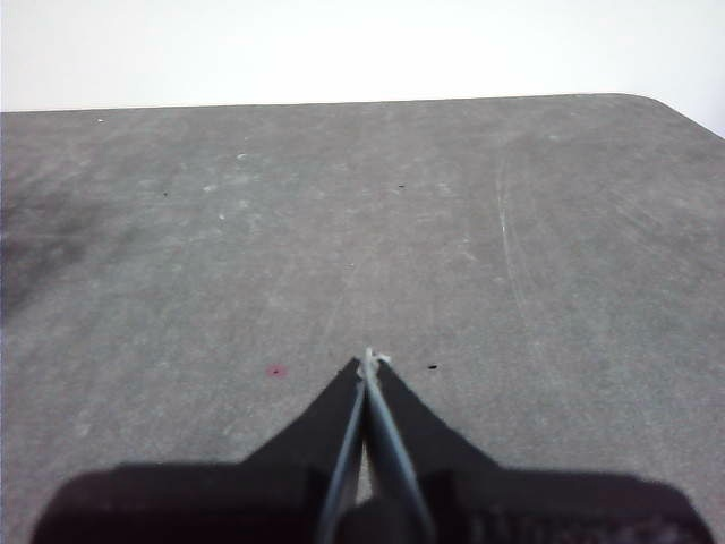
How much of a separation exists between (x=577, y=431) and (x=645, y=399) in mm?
47

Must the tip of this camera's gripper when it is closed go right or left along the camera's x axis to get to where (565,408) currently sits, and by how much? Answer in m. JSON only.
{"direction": "right", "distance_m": 0.102}

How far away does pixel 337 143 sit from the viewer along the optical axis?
601 mm

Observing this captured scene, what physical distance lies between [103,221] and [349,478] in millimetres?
423

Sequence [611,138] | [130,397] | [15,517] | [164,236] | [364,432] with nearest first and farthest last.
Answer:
[364,432] → [15,517] → [130,397] → [164,236] → [611,138]

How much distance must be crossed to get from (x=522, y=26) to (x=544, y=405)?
0.578 m

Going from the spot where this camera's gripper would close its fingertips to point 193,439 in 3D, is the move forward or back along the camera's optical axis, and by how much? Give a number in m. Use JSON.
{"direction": "forward", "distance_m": 0.123}

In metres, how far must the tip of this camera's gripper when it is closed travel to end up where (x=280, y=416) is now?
0.152

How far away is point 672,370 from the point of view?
0.292 metres

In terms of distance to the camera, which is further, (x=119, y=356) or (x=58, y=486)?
(x=119, y=356)

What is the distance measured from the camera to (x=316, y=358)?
0.995ft

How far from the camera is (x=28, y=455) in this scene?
0.250 metres

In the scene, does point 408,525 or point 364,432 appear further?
point 364,432

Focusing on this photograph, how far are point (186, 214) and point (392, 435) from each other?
40.9 centimetres

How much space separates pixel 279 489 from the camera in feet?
0.179

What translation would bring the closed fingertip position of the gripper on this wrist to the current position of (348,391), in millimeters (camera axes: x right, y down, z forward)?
(-5, -1, -28)

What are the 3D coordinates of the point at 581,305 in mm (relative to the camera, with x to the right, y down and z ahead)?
(140, 23, 342)

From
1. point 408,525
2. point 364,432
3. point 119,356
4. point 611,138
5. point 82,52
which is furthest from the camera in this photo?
point 82,52

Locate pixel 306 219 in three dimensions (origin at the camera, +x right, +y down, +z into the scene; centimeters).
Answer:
(-5.7, -4.5, 44.7)

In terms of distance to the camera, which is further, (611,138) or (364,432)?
(611,138)

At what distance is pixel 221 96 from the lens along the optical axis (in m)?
0.718

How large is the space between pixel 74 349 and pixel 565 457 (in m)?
0.284

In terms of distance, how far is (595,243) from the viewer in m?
0.407

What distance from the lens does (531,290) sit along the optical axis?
1.169 feet

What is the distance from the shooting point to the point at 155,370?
0.297m

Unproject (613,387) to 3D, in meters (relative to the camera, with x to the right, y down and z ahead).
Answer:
(0.133, 0.064, 0.283)

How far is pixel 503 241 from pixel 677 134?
1.157 feet
